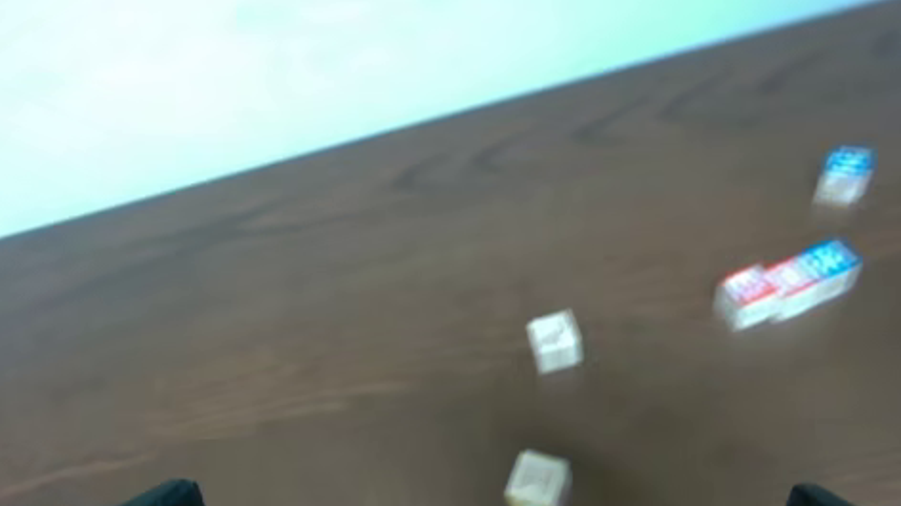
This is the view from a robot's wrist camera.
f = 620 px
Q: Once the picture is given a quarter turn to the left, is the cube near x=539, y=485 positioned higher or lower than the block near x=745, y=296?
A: Lower
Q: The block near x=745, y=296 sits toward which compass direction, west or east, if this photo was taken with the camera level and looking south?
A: West
